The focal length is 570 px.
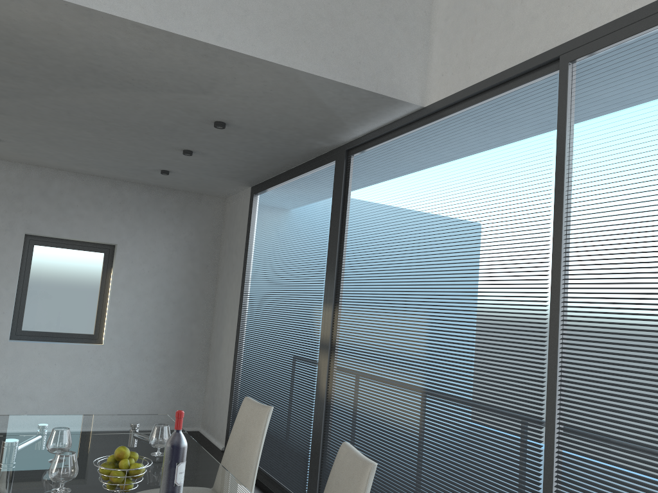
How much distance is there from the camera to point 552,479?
88.6 inches

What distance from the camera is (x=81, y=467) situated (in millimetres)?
2325

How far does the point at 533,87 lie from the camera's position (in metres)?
2.62

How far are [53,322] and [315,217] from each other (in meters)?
3.37

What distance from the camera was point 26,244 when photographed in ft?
19.6

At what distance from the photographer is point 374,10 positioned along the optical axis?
3244mm

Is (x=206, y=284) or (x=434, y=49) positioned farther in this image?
(x=206, y=284)

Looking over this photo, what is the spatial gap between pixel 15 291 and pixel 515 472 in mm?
5168

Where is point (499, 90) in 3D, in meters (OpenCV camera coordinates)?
(0.85, -0.78, 2.85)

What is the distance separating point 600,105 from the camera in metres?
2.28

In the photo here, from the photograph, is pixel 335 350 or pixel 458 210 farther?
pixel 335 350

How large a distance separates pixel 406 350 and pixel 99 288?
14.0 feet

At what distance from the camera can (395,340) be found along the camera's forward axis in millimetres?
3368

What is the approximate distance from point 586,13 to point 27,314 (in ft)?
19.0

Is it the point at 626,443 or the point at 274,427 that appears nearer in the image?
the point at 626,443

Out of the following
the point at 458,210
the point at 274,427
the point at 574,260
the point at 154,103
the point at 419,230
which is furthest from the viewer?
the point at 274,427

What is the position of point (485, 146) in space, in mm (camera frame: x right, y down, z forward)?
(793, -510, 2889)

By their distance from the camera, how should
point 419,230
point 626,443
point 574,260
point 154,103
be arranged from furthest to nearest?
point 154,103
point 419,230
point 574,260
point 626,443

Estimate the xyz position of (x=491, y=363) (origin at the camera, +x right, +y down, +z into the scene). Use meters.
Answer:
(0.76, 0.54, 2.66)

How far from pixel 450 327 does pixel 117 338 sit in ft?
14.3

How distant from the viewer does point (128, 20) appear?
8.57ft

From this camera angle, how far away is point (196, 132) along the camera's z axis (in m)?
4.25

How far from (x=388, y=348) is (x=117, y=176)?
3946 mm
